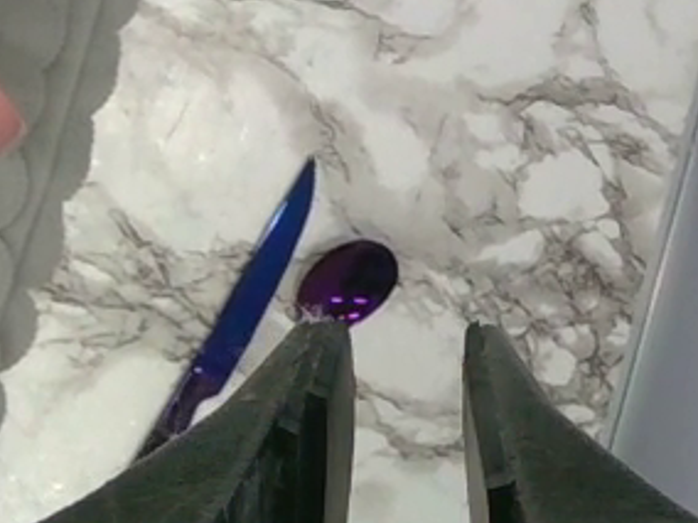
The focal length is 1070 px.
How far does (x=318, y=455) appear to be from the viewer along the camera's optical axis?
0.360 feet

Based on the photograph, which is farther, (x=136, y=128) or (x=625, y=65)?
(x=625, y=65)

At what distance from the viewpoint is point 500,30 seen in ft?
1.756

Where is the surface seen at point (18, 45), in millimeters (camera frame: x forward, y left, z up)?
(434, 131, 87)

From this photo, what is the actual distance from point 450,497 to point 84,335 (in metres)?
0.210

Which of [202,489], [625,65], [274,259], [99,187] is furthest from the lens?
[625,65]

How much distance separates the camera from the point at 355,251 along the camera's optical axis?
49.9cm

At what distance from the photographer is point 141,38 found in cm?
46.7

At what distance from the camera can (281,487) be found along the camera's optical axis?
9.2 cm

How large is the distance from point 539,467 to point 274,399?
0.032 meters

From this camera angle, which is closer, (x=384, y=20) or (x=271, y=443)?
(x=271, y=443)

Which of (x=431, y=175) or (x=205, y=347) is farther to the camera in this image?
(x=431, y=175)

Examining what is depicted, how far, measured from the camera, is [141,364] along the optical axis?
1.601ft

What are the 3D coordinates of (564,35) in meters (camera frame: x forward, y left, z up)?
(0.551, -0.114, 0.119)

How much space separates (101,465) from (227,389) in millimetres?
63

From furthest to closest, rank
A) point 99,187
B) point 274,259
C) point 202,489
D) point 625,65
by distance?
point 625,65 > point 274,259 > point 99,187 > point 202,489

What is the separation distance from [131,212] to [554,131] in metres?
0.224

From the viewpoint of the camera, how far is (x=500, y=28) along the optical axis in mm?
535

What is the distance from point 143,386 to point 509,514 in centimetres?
42.0

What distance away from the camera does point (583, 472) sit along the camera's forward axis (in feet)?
0.295

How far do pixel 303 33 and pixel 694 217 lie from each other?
10.36 inches

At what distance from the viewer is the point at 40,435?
18.68 inches

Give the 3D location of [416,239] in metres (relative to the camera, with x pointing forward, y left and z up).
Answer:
(0.534, -0.035, 0.011)
